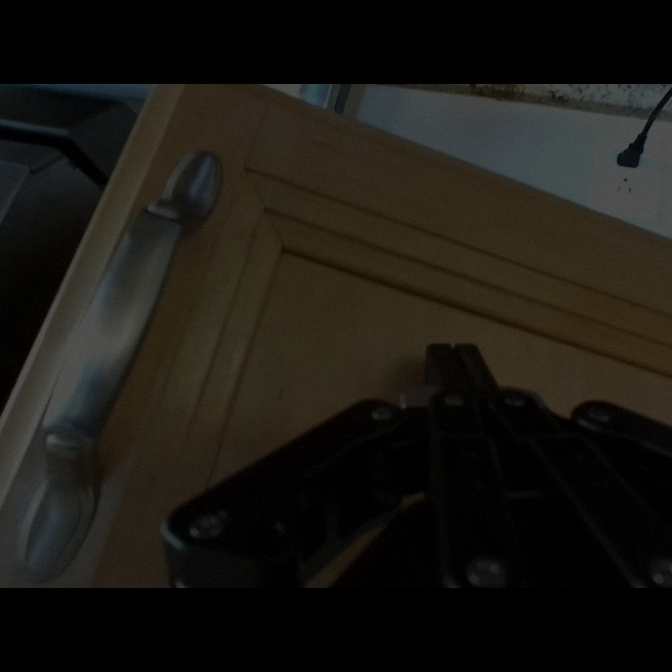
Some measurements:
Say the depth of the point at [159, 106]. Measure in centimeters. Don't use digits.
Fifteen centimetres

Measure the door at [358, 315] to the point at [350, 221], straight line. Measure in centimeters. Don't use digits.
Three centimetres

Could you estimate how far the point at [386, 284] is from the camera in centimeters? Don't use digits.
Eighteen centimetres

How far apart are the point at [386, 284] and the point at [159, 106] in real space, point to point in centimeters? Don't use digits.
Nine centimetres

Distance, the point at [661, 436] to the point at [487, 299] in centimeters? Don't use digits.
Nine centimetres

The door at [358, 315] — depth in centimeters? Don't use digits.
Eighteen centimetres

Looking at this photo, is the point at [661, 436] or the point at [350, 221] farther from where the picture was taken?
The point at [350, 221]

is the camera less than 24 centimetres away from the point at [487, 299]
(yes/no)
Yes

